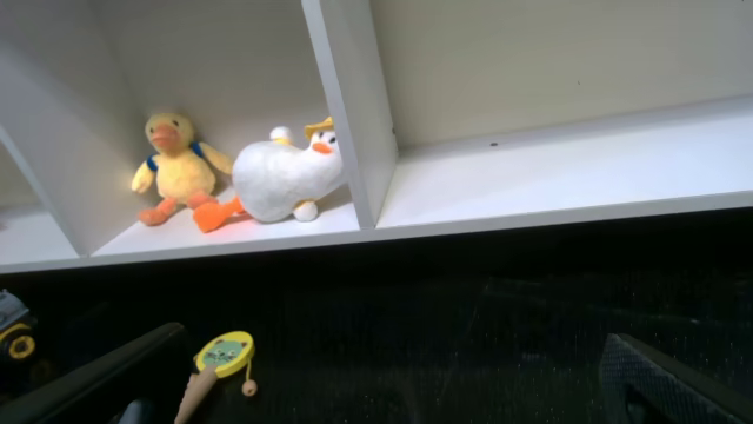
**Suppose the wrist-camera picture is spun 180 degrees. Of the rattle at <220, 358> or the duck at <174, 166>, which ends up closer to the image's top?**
the rattle

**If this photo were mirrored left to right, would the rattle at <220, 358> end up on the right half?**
yes

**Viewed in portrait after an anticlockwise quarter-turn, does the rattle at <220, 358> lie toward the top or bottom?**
bottom

